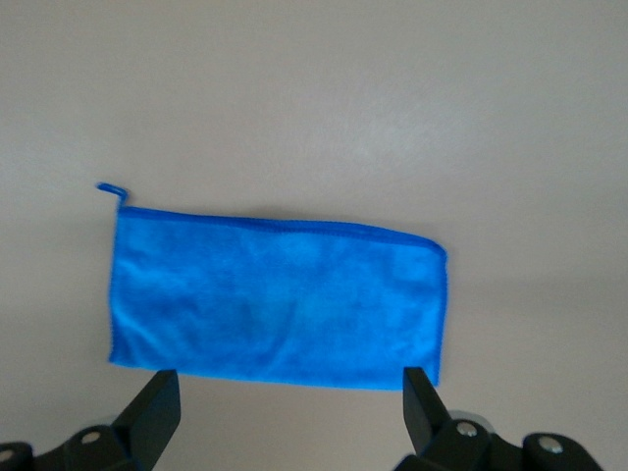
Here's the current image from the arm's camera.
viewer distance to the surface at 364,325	33 cm
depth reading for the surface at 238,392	34 cm
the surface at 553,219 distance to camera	32 cm
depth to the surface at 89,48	30 cm
